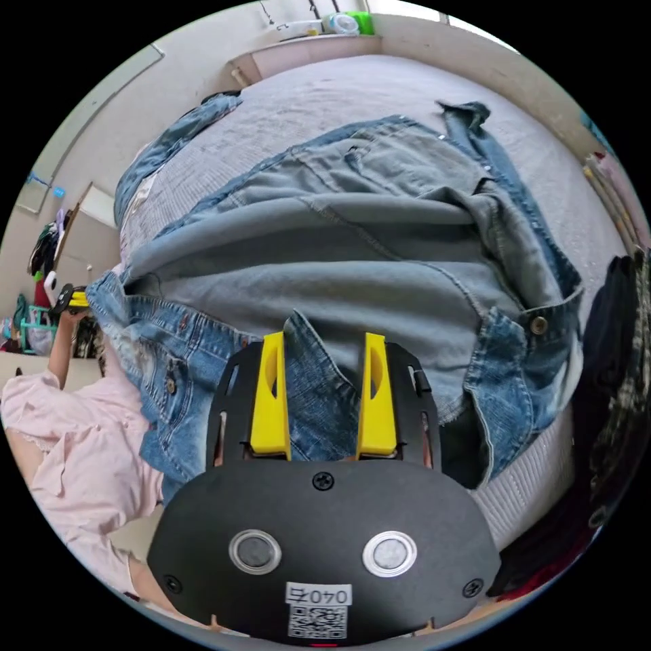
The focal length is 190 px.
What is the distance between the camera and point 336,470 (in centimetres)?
4.7

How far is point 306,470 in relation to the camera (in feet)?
0.154

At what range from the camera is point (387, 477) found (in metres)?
0.045

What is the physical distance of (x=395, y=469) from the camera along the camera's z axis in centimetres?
4.6

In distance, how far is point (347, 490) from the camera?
42 millimetres
